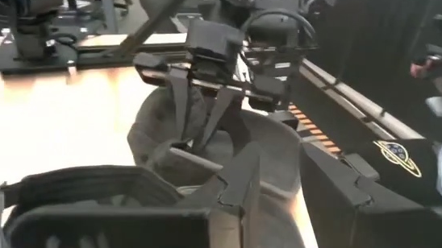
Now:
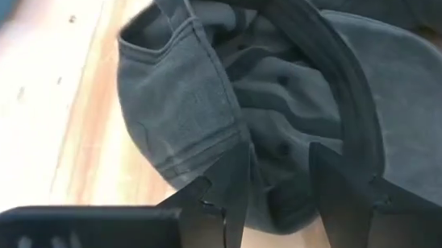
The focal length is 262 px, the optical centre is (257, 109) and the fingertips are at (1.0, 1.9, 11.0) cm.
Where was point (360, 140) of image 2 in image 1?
out of view
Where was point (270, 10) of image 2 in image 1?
[135, 191]
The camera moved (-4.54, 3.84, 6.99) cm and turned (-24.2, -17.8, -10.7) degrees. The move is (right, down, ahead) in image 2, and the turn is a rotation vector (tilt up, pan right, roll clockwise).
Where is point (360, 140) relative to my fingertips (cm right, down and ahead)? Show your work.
In image 1: out of view, so can't triangulate
Estimated depth ≈ 19.0 cm
Right of the camera = (x − centre x) × depth / focal length = (360 − 257) × 19.0 / 262 = 7.5 cm
Down from the camera = (y − centre y) × depth / focal length = (140 − 109) × 19.0 / 262 = 2.2 cm
Offset = (right, down, depth) − fingertips = (7.5, 2.2, 19.0) − (1.0, 1.9, 11.0) = (6.5, 0.3, 8.0) cm
Between the fingers? no
